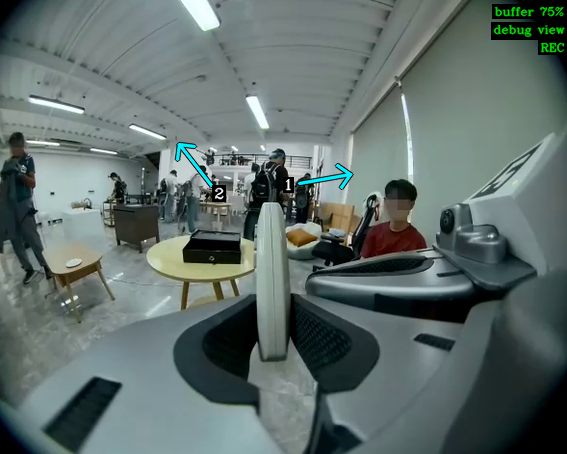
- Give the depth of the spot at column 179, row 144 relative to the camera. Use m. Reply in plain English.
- The spot at column 179, row 144 appears at a camera distance of 3.86m.
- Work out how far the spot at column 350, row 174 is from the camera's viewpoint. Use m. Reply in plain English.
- The distance from the camera to the spot at column 350, row 174 is 3.05m.
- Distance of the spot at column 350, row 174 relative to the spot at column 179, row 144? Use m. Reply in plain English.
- The straight-line distance between the spot at column 179, row 144 and the spot at column 350, row 174 is 5.34m.
